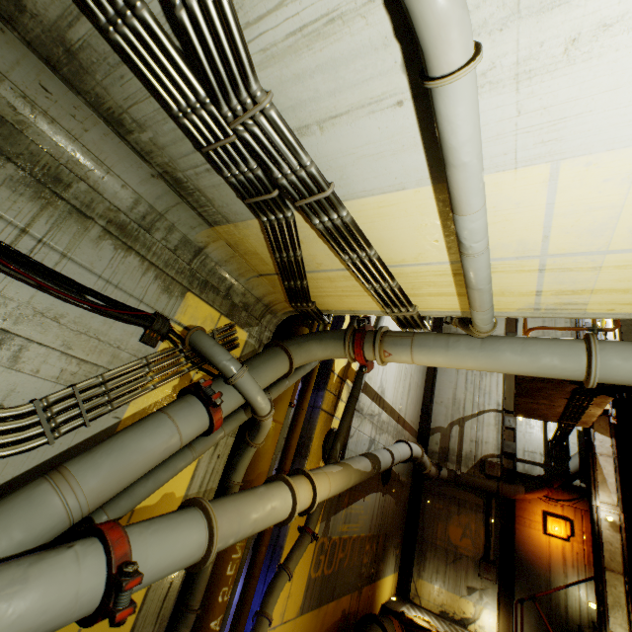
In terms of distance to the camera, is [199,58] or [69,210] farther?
[69,210]

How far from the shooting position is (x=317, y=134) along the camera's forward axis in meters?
2.48

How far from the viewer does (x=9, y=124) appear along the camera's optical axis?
8.93ft

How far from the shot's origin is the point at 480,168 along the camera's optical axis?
2143mm

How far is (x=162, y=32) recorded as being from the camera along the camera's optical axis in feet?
6.72

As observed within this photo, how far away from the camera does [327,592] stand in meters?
7.68

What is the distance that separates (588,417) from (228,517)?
34.9ft

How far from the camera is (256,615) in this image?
5.06 meters

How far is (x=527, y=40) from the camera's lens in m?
1.67

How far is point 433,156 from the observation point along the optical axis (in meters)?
2.38

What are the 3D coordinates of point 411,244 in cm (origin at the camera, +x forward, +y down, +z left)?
(329, -75, -99)

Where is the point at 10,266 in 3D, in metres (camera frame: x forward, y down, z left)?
(2.66, -0.42, 2.58)

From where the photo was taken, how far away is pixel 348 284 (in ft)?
14.3

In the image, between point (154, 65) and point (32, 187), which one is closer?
point (154, 65)

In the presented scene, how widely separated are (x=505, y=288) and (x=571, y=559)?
13.1 m

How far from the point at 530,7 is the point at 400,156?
40.2 inches

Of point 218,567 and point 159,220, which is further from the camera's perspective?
point 218,567

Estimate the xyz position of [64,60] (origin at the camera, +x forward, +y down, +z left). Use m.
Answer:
(2.51, -2.03, 2.00)

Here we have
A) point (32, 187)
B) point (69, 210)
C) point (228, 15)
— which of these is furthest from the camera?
point (69, 210)

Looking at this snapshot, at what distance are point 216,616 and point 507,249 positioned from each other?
5979mm

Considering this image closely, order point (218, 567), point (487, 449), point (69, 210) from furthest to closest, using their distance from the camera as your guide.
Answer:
point (487, 449)
point (218, 567)
point (69, 210)

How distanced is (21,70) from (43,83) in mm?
150

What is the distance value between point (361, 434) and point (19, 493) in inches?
317
